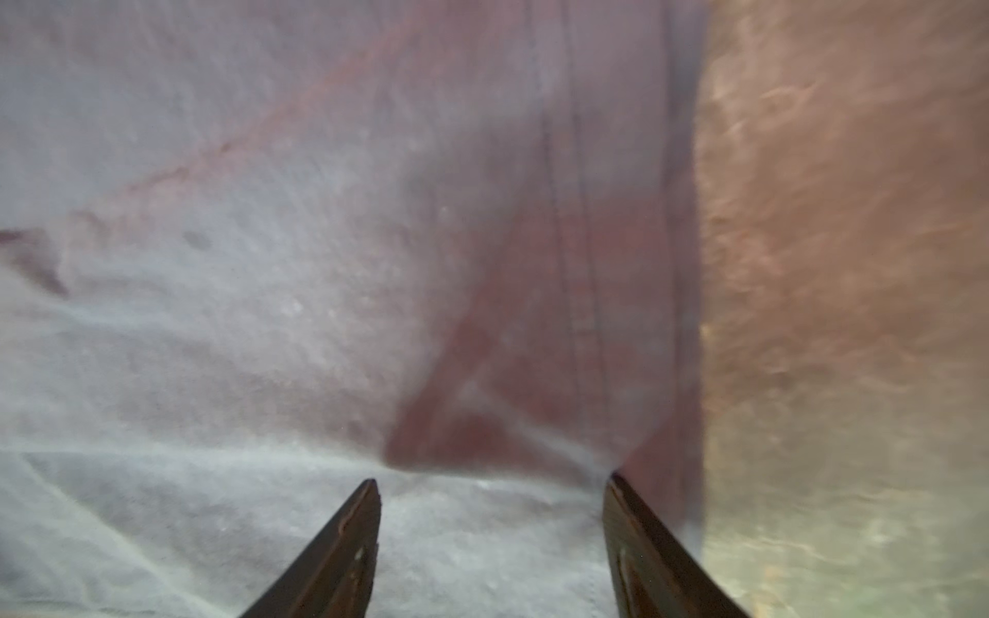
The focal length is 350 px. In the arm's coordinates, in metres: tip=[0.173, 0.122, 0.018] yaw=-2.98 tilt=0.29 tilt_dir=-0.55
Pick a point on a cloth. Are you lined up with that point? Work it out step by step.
Cloth: pixel (348, 220)
Going straight down, the gripper lands at: (491, 472)
Offset right in the image ≈ -0.035 m
Offset up in the image ≈ 0.070 m
Image right, in the arm's axes = (cos(yaw), sin(yaw)) = (cos(-2.98), sin(-2.98)) = (-0.987, -0.161)
Image up, in the arm's axes = (-sin(yaw), cos(yaw)) = (0.161, -0.987)
Move = offset right × image right + offset up × image up = -0.035 × (-0.987, -0.161) + 0.070 × (0.161, -0.987) = (0.046, -0.063) m
Target = tip + move = (0.173, 0.122) + (0.046, -0.063) = (0.219, 0.059) m
Length of the move = √(0.046² + (-0.063)²) = 0.078 m
Lined up (within 0.02 m)? 0.078 ≥ 0.02, so no
